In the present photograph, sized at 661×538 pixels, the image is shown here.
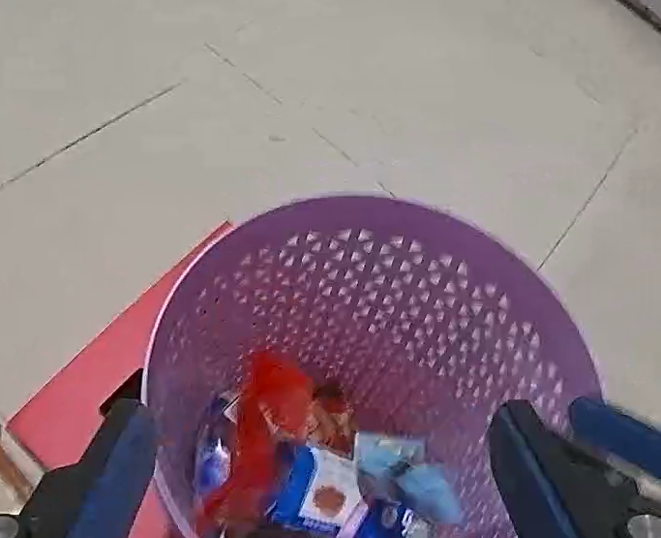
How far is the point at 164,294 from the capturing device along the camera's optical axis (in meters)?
0.513

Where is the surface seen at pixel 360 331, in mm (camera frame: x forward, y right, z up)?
(387, 20, -40)

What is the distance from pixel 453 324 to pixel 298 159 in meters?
0.564

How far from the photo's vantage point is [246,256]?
0.947 ft

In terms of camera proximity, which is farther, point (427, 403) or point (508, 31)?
point (508, 31)

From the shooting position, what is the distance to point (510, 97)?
1.072 meters

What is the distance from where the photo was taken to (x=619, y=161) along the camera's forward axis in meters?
1.057

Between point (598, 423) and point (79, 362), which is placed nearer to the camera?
point (598, 423)

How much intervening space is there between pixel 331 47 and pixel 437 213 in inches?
32.02

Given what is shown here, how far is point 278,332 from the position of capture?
1.234 feet

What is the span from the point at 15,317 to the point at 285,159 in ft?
1.440

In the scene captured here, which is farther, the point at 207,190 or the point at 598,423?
the point at 207,190

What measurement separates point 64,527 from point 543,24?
57.12 inches

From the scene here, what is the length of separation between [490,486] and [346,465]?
0.290 feet

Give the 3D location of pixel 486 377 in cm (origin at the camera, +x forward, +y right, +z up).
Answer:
(34.6, 9.4, -6.5)

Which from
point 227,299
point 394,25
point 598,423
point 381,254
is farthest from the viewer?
point 394,25

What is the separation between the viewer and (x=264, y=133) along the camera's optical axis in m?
0.879

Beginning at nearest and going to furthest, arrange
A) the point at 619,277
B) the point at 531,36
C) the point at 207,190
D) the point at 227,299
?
the point at 227,299 < the point at 207,190 < the point at 619,277 < the point at 531,36

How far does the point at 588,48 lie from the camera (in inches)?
49.81

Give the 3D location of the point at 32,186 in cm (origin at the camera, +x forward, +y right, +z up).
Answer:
(74.0, -40.9, 11.1)

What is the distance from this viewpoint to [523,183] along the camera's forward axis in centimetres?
94.8

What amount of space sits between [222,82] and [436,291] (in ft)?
2.295

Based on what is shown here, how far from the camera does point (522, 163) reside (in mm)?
976
